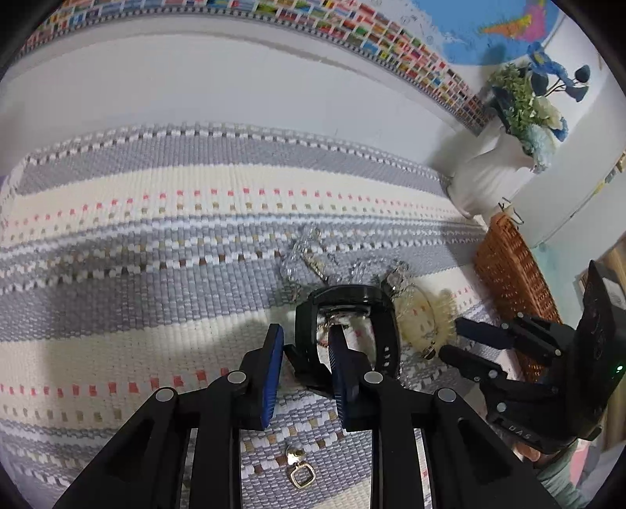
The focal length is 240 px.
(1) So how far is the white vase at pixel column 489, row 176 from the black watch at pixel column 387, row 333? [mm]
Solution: I get 342 mm.
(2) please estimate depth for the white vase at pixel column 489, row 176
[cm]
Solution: About 28.7 cm.
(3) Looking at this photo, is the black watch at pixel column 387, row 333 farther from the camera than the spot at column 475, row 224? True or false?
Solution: False.
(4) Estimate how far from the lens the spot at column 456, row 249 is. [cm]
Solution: Around 27.9 cm.
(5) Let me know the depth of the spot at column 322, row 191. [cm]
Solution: Estimated at 21.3 cm.
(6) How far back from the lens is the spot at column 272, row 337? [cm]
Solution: About 11.0 cm from the camera.
